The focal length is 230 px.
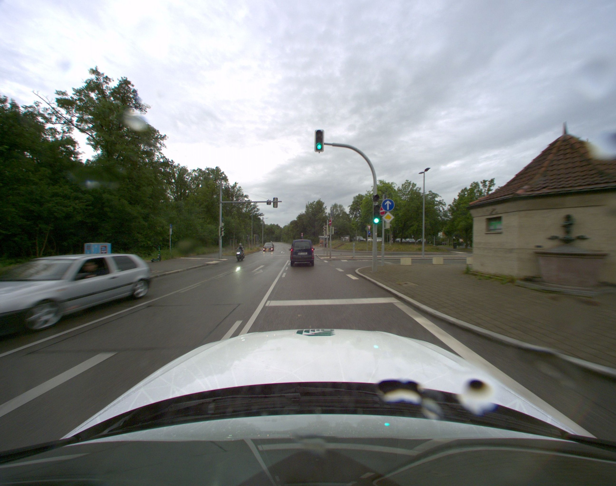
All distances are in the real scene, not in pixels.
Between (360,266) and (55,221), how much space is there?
910 inches

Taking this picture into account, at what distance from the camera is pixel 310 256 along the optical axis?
48.9ft

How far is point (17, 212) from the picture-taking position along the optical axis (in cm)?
1502

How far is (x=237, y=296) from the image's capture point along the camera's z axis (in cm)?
680

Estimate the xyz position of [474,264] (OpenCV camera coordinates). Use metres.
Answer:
(6.26, 0.89, 8.91)

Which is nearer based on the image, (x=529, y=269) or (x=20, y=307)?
(x=20, y=307)

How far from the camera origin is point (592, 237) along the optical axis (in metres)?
6.02

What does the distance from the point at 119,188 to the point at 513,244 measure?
1153 inches

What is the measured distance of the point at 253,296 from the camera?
670cm

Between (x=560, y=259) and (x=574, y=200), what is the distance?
170 centimetres

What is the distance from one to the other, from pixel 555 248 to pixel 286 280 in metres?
8.63

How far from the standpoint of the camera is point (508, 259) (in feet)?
24.2

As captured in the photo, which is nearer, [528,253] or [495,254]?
[528,253]

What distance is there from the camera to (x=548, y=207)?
6.57 meters

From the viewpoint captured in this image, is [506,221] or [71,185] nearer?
[506,221]

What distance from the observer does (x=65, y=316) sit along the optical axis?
4.89 metres

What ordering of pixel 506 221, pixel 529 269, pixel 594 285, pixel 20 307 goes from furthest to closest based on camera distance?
pixel 506 221 → pixel 529 269 → pixel 594 285 → pixel 20 307

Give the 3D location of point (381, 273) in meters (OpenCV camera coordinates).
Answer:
(3.10, 1.40, 10.35)

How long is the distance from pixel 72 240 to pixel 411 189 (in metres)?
43.1

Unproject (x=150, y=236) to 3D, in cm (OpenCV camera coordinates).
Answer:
(-1627, -51, 2313)

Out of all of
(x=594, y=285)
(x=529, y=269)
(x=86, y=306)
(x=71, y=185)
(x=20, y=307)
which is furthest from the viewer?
(x=71, y=185)

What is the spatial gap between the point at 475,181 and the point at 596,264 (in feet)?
95.8

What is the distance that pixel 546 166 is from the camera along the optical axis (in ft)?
24.3
